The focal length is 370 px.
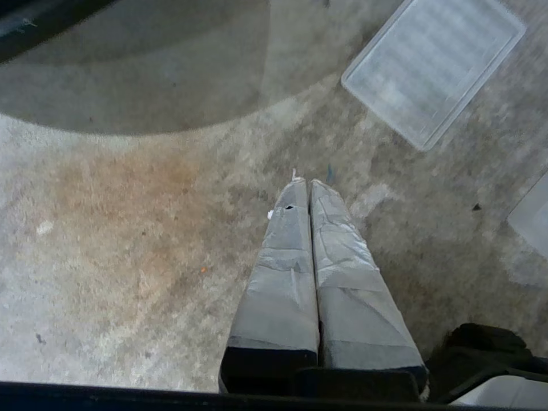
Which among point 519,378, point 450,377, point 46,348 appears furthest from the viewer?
point 46,348

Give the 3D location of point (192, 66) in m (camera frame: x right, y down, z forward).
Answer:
(-0.132, -0.223, 0.594)

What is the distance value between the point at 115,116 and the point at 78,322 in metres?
0.329

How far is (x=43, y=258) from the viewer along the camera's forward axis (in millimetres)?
569

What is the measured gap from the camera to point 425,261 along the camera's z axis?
0.594 meters

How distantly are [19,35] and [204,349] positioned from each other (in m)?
0.515

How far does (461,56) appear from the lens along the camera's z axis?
0.610 m

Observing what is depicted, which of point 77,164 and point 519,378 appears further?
point 77,164

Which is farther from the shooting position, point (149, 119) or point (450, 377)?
point (149, 119)

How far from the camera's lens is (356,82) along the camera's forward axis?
60.2 cm

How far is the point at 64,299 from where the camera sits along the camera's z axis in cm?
56.7

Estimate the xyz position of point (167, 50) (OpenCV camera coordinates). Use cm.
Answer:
(-17.2, -24.8, 59.4)

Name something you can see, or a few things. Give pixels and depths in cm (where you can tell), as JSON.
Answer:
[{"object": "flat ribbed lid", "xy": [435, 69], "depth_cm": 60.8}, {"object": "clear box", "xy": [545, 222]}]

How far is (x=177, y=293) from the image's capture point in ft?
1.887

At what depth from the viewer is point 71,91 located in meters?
0.584

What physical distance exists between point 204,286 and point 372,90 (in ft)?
1.360

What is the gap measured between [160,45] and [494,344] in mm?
657

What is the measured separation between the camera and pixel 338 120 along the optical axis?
59.9cm
